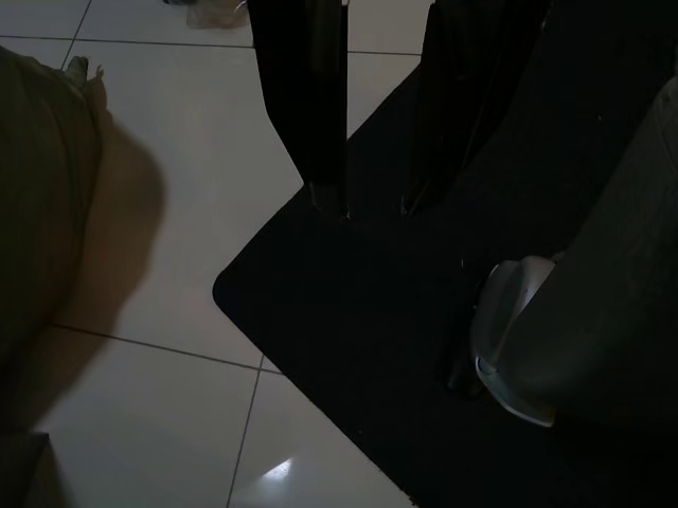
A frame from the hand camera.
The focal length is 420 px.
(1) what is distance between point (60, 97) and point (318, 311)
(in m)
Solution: 0.460 m.
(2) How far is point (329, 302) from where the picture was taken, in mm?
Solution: 583 mm.
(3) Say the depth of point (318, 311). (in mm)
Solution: 581 mm.
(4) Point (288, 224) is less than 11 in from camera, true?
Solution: No.
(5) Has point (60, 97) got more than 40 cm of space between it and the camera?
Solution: Yes.
